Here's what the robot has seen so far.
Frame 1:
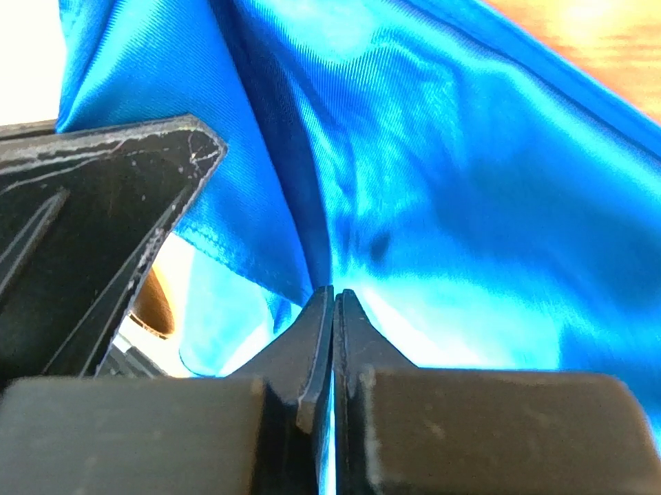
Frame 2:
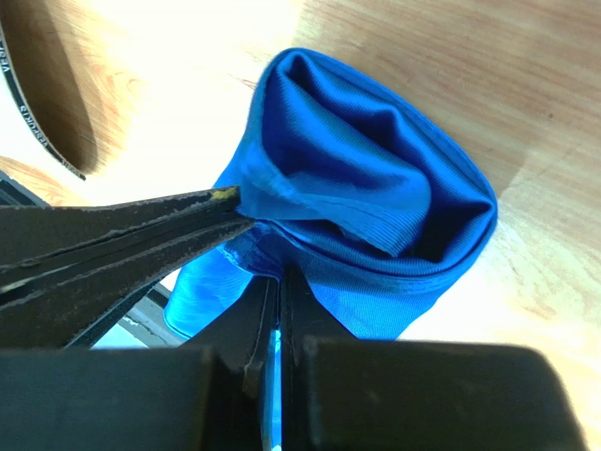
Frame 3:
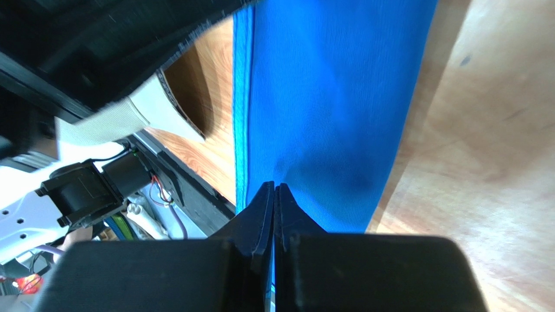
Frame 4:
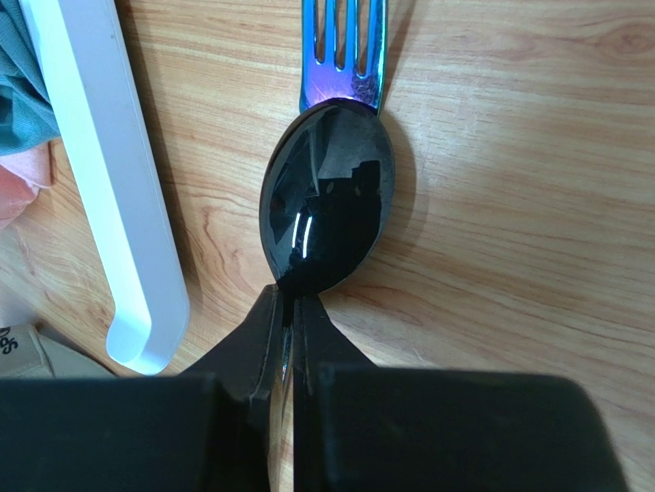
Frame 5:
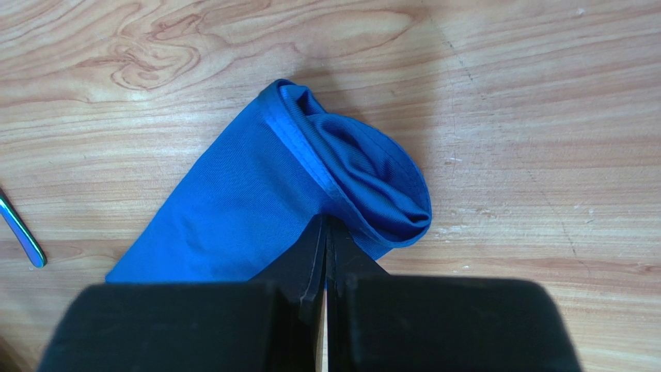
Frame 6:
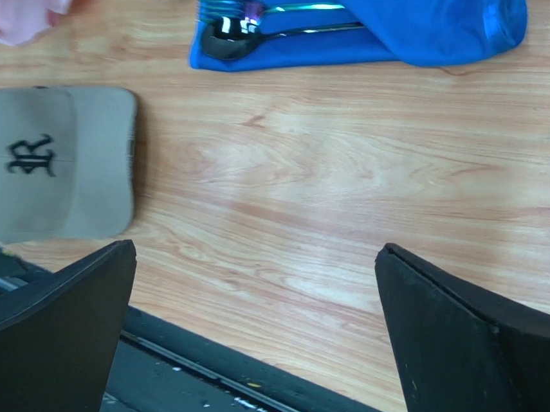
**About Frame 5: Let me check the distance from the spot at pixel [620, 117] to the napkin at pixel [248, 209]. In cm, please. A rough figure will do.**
15 centimeters

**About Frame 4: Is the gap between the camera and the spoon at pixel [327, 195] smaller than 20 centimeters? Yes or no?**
yes

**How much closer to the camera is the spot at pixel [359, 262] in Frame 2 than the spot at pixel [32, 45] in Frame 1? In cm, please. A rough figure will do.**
15 centimeters

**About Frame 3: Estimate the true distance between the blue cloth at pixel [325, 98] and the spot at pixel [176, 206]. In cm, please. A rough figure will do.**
42 centimeters

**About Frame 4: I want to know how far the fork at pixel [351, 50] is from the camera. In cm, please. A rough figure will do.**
11 centimeters

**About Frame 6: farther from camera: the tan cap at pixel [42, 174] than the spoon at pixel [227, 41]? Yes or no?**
yes

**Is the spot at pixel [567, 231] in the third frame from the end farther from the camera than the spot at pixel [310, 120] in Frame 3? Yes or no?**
no

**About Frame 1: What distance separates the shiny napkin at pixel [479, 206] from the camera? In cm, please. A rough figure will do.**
11 centimeters

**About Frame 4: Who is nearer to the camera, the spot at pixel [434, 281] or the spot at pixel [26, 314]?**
the spot at pixel [434, 281]

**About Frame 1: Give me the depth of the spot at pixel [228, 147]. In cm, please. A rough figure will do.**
11 centimeters

